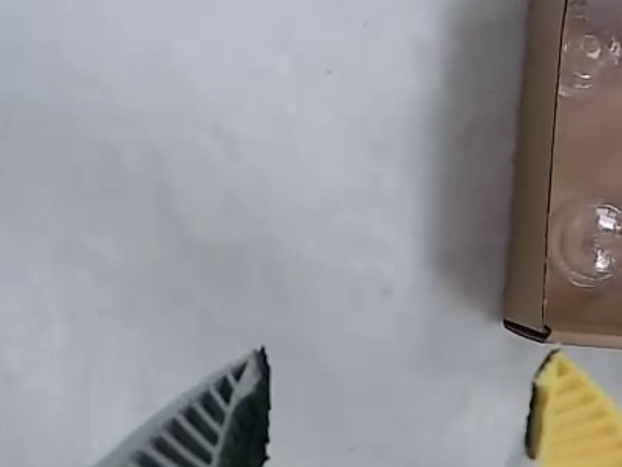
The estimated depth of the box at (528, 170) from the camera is 27.0 centimeters.
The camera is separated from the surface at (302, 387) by 28.3 centimeters.
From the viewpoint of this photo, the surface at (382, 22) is 29.7 centimeters away.
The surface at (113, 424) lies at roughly 27.8 centimeters from the camera.
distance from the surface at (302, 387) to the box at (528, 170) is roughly 12.5 centimeters
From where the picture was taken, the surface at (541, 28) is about 27.4 centimeters away.
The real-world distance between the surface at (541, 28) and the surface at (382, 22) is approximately 6.4 centimeters.
